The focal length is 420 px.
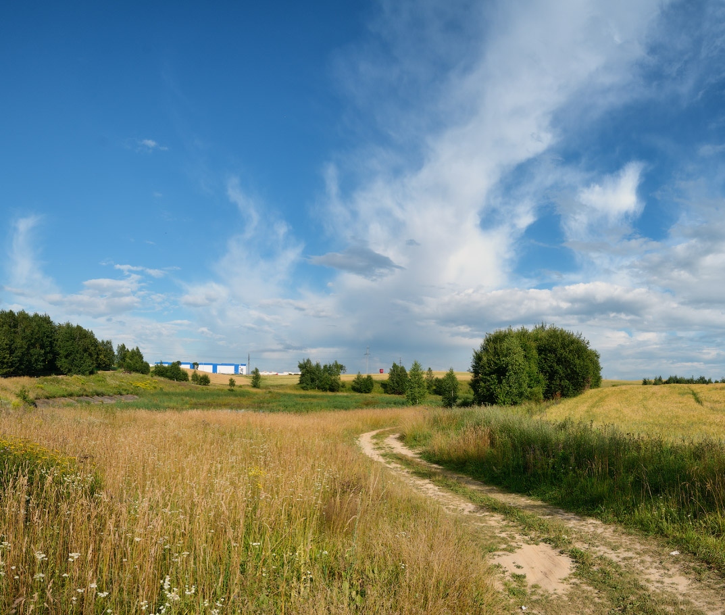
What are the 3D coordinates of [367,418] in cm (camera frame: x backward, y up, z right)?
(-2459, -643, 27)

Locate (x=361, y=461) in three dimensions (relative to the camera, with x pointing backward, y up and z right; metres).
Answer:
(-10.13, -3.66, -0.02)

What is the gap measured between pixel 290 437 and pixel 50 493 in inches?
306

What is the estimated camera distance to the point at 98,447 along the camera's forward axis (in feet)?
25.1

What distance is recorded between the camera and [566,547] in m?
6.07

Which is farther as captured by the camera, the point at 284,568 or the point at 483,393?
the point at 483,393

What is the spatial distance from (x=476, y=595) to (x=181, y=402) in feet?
155

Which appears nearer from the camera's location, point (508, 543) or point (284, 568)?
point (284, 568)

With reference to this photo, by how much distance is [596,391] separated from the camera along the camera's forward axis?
29.0 metres

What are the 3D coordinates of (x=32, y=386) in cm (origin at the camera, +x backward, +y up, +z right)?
(-4094, -765, -3176)

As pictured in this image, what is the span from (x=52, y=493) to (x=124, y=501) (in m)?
0.84

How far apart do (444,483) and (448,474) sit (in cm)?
135

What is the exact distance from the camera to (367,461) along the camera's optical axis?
10773 mm

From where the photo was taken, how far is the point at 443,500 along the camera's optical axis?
8812 millimetres

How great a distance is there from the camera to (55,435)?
8.57 metres

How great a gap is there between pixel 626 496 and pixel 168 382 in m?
80.4

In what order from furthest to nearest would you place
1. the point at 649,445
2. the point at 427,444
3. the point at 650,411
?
1. the point at 650,411
2. the point at 427,444
3. the point at 649,445

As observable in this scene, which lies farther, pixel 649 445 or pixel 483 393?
pixel 483 393

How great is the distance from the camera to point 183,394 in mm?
61125

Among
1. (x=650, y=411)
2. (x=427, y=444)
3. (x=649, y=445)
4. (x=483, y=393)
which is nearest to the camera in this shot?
(x=649, y=445)

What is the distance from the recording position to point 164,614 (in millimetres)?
3217

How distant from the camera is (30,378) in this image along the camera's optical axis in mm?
48969

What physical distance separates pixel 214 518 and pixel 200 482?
0.96m
